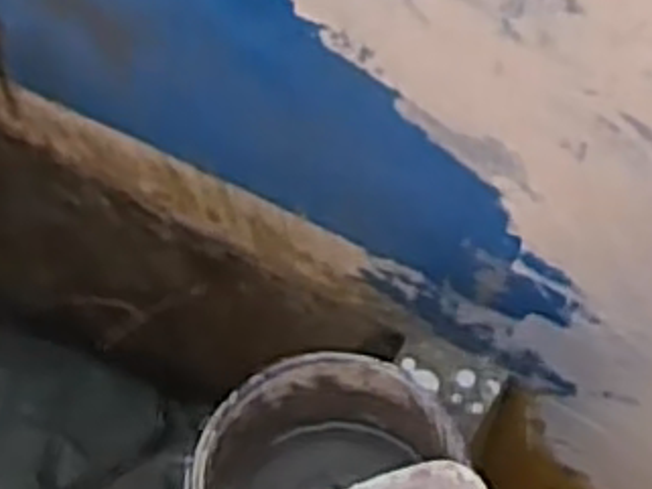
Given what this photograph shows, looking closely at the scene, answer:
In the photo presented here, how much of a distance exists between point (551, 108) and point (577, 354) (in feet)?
0.921

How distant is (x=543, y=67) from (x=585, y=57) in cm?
3.0

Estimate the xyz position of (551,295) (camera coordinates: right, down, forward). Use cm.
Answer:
(16.5, 3.7, 83.6)

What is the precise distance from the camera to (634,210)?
714mm

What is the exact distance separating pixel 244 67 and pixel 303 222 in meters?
0.188

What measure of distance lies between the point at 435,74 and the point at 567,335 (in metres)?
0.275

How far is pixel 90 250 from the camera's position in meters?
1.246

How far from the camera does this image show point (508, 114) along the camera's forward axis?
702mm

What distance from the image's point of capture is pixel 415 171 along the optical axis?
2.670 ft

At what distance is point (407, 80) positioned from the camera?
29.00 inches

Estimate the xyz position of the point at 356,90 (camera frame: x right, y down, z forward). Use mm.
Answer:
(21, -101, 780)

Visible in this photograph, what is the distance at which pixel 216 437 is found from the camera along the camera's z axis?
2.575 feet

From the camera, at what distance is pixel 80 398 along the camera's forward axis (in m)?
1.357

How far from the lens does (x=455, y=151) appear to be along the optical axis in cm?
76.5

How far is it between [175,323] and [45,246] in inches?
6.73

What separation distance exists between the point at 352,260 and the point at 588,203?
28.4 centimetres

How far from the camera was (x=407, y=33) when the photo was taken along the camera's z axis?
702 mm

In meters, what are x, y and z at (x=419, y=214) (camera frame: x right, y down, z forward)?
(0.070, -0.022, 0.859)
